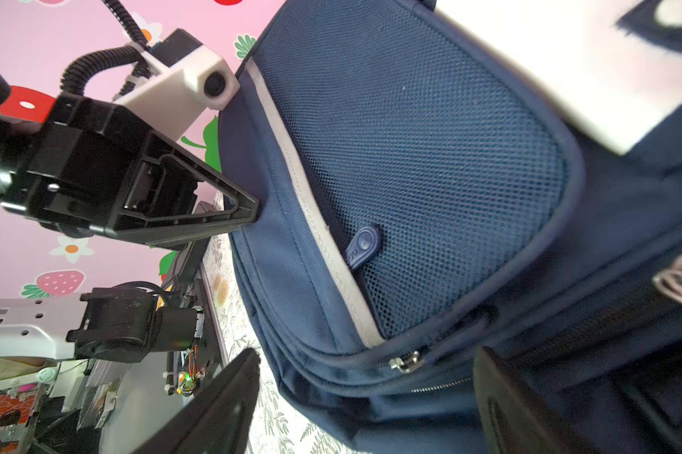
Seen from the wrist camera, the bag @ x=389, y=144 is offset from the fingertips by 1.2 cm right.
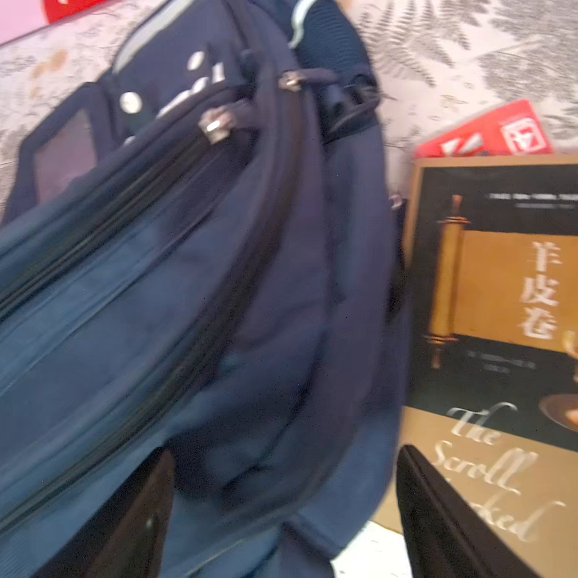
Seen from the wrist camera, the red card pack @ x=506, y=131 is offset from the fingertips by 15.3 cm right.
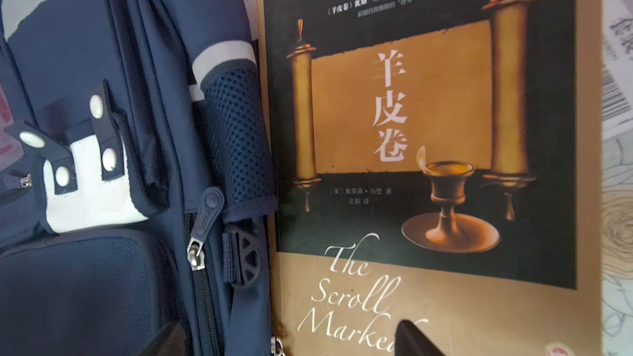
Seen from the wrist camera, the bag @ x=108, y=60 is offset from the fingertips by 10.9 cm left.
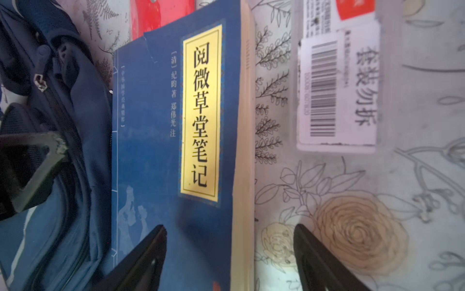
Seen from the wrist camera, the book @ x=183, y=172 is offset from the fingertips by 2.8 cm left.
